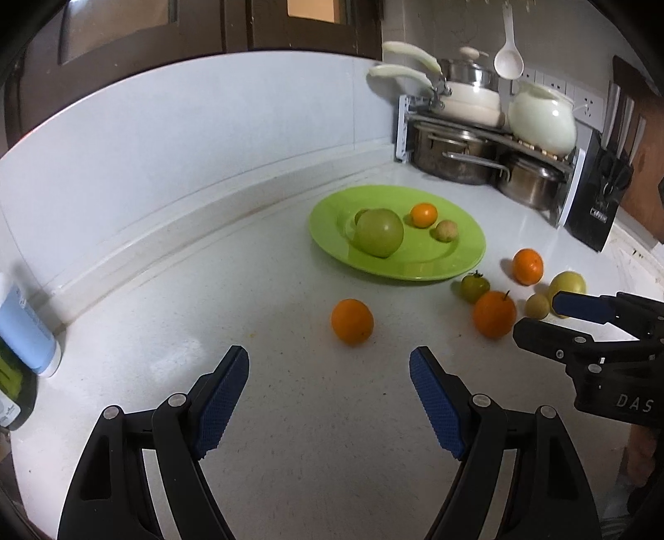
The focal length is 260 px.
Range to the smaller round orange located at (x=352, y=321) (cm)? A rough figure will do. -> 18 centimeters
Range to the spot at (x=191, y=386) (cm)? A rough figure will do. -> 16 centimeters
Range to the spot at (x=201, y=116) (cm)? A rough figure will do. -> 24 centimeters
Range to the spot at (x=394, y=282) (cm)? A rough figure will do. -> 24 centimeters
Range to the spot at (x=478, y=162) (cm)? A rough figure will do. -> 38 centimeters
Range to the spot at (x=330, y=283) (cm)? A rough figure will do. -> 25 centimeters
